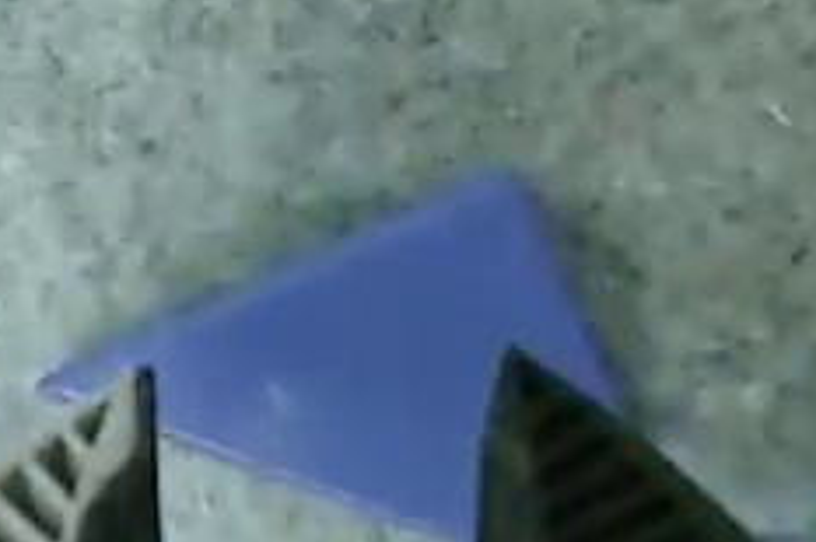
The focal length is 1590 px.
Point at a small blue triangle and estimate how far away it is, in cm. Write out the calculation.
Location: (337, 375)
Opposite edges: (279, 271), (393, 519)
Apparent size = √((393 - 279)² + (519 - 271)²) = 273 px
Actual size ≈ 2.4 cm
Distance from the camera = focal length × actual size / apparent size = 1590 × 2.4 / 273 = 14.0 cm
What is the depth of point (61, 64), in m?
0.15
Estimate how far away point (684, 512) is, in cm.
10.8
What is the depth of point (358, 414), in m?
0.14
